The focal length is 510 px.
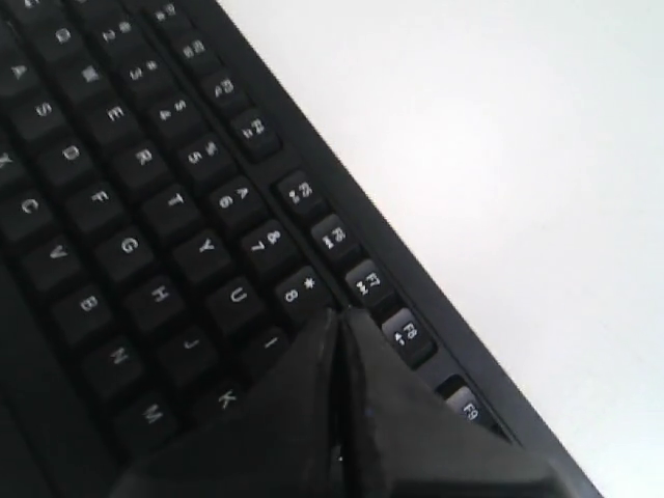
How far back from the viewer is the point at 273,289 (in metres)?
0.159

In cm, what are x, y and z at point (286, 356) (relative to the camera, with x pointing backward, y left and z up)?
(-9.1, 0.8, -2.3)

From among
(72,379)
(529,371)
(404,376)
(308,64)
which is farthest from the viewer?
(308,64)

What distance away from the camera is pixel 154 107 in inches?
6.88

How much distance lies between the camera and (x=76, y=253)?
0.159 metres

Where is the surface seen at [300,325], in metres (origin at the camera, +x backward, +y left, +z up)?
(-0.155, 0.009, -0.030)

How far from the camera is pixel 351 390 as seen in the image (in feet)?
0.275

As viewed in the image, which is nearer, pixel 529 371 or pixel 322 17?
pixel 529 371

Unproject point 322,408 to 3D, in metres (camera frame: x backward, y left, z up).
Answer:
(-0.074, 0.001, -0.026)

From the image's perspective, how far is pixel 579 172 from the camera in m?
0.218

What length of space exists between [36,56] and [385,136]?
0.130 m

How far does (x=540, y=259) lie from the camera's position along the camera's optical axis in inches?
7.96

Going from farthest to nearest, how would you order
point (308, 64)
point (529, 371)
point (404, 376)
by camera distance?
1. point (308, 64)
2. point (529, 371)
3. point (404, 376)

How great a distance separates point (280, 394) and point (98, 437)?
94 millimetres

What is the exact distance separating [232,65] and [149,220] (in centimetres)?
6.4

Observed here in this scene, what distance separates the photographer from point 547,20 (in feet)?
0.798

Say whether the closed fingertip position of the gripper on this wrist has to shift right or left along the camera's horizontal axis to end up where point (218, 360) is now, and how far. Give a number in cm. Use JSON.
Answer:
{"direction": "left", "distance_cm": 3.5}

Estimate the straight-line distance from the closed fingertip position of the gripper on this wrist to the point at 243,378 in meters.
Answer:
0.042

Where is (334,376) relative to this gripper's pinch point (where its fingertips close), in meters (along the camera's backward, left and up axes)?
(0.024, 0.001, 0.006)

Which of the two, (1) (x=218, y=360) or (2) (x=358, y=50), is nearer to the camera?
(1) (x=218, y=360)

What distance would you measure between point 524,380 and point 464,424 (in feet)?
0.428

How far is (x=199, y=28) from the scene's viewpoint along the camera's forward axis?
189mm

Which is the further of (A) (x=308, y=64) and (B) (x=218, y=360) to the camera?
(A) (x=308, y=64)

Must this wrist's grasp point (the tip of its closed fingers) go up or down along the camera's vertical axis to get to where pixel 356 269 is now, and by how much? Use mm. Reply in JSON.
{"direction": "up", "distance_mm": 21}

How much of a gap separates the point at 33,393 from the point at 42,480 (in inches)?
0.92

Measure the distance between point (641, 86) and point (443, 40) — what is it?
0.095 meters

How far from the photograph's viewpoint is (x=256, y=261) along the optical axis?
161mm
